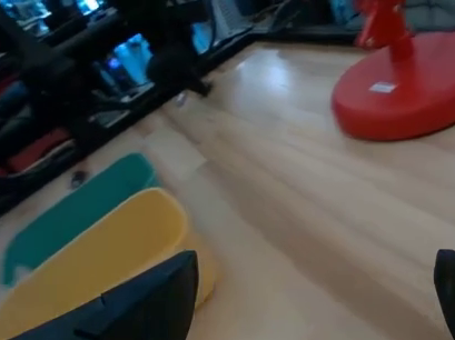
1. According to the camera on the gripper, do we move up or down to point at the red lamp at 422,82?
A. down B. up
B. up
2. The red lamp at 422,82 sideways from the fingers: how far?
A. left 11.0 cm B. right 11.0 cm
B. right 11.0 cm
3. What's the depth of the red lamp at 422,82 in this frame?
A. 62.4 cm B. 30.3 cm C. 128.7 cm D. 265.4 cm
B. 30.3 cm
